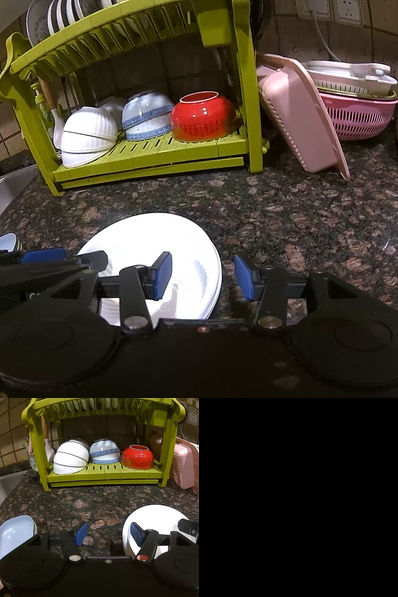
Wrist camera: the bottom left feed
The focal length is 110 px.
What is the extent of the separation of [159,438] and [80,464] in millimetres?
338

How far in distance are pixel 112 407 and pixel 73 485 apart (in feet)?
0.93

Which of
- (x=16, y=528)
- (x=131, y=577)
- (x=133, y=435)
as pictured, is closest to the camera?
(x=131, y=577)

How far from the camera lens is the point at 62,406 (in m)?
0.25

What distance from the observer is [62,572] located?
4.8cm

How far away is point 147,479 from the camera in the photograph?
0.35 metres

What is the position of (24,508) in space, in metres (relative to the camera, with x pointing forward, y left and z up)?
(0.308, 0.240, -0.035)

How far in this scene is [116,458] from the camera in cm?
39.4

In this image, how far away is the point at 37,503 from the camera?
328 millimetres

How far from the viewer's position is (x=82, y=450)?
33.5 cm

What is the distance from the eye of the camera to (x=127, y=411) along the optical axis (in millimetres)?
277

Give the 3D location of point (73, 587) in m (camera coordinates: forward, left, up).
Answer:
(0.039, 0.013, -0.041)

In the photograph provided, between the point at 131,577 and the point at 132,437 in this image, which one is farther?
the point at 132,437

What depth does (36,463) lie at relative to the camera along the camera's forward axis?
0.983 ft

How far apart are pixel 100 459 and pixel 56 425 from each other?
320mm

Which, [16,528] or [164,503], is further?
[164,503]

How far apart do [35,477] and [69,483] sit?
0.20 meters

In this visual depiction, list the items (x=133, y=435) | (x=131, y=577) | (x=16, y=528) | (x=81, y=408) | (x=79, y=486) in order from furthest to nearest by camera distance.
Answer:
1. (x=133, y=435)
2. (x=79, y=486)
3. (x=81, y=408)
4. (x=16, y=528)
5. (x=131, y=577)

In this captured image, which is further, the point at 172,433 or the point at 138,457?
the point at 138,457

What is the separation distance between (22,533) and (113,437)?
554mm

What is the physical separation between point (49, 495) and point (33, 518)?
104 mm

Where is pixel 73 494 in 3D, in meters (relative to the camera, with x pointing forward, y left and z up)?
(0.351, 0.081, 0.010)

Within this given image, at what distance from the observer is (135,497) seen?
31.9cm
